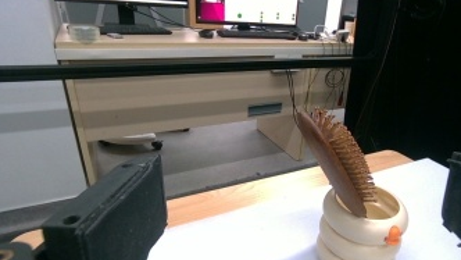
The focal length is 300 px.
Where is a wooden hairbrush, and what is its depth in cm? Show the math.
Position in the image: (332, 143)
Edges: (325, 172), (362, 152)
Apparent size = sqrt((362 - 325)**2 + (172 - 152)**2) = 42 px
True size ~ 4.2 cm
Distance = focal length * true size / apparent size = 300 * 4.2 / 42 = 30.0 cm
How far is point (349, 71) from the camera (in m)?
1.79
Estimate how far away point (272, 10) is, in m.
1.76
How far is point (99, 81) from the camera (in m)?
1.23
